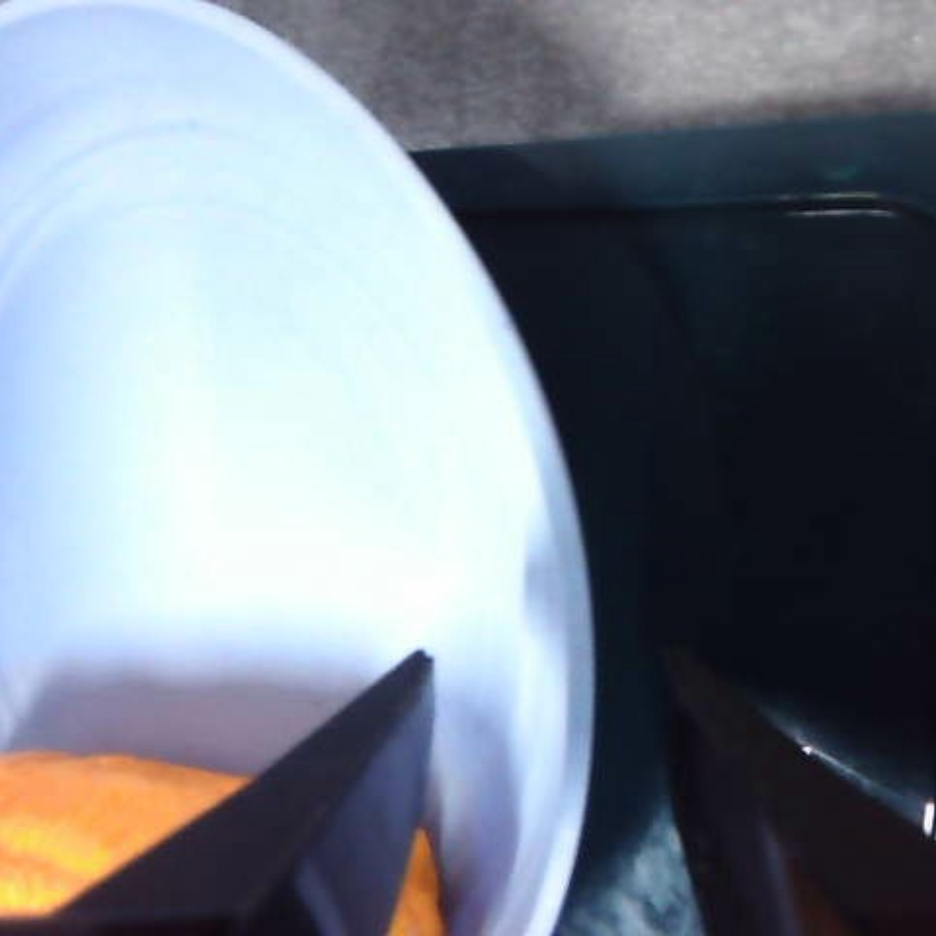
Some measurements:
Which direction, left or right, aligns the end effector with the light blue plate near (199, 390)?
left
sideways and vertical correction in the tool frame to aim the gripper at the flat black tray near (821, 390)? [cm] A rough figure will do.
right by 4 cm / up by 4 cm
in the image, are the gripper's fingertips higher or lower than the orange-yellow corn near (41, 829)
higher
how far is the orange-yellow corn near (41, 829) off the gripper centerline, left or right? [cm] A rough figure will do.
left by 9 cm
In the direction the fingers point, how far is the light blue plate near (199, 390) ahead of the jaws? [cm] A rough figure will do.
roughly 6 cm
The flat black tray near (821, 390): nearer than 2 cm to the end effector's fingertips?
no
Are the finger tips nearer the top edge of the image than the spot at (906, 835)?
yes
